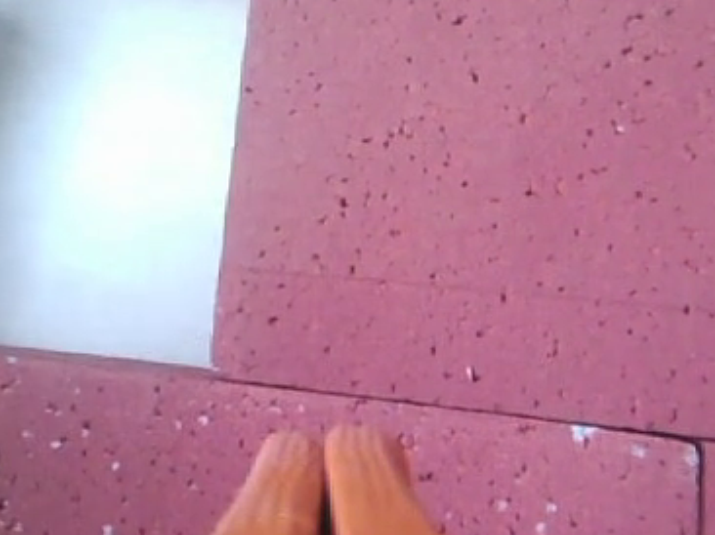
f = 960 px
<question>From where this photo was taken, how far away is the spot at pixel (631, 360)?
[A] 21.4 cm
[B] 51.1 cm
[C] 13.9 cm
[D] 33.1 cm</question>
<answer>A</answer>
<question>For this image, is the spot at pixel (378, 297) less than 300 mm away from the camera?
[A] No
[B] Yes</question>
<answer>B</answer>
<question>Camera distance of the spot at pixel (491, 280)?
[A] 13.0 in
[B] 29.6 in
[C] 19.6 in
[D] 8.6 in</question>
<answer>D</answer>
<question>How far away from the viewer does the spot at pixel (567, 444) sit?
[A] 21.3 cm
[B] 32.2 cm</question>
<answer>A</answer>
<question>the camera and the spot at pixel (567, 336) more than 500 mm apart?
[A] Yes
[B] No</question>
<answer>B</answer>
